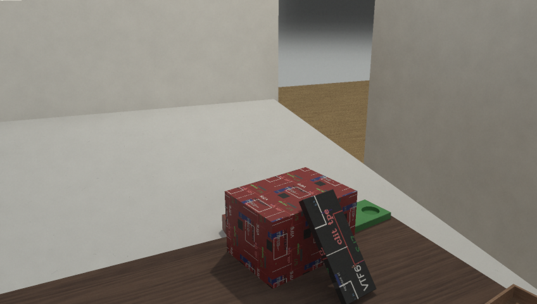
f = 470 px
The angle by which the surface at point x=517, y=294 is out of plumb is 0°.
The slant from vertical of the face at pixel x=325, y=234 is 39°.
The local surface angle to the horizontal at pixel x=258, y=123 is 0°.
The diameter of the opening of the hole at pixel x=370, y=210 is 2.4 centimeters.
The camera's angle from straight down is 70°.
